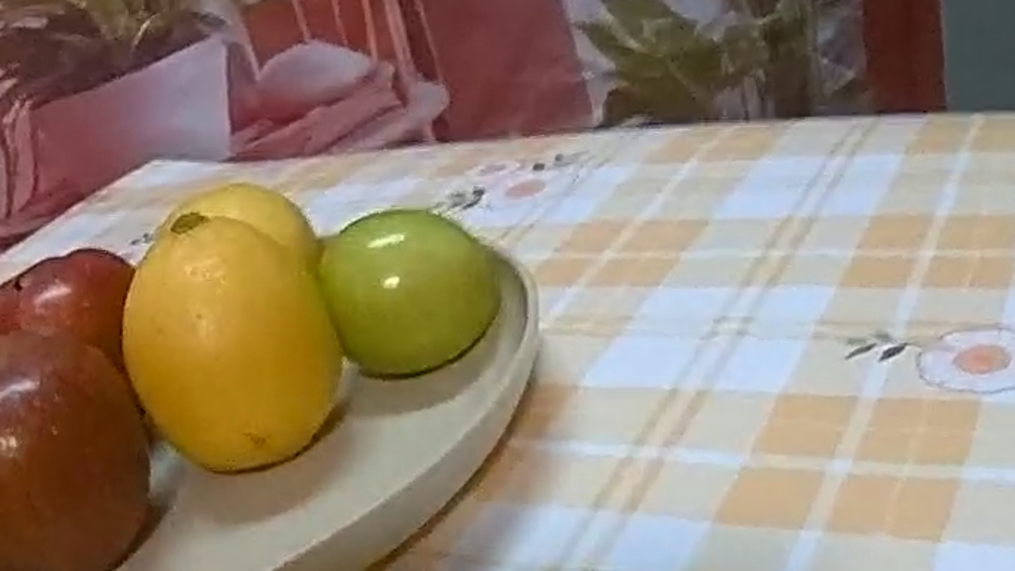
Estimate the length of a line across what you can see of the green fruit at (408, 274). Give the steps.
Real size ≈ 4.5 cm
Edges: (385, 212), (443, 364)
Apparent size = √((443 - 385)² + (364 - 212)²) = 163 px
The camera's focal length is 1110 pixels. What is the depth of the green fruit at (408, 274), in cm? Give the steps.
Depth = focal length × real size / apparent size = 1110 × 4.5 / 163 = 30.6 cm
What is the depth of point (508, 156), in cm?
48.2
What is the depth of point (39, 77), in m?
0.662
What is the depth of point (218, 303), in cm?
25.7
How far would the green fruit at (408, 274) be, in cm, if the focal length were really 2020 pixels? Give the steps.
Depth = focal length × real size / apparent size = 2020 × 4.5 / 163 = 55.8 cm
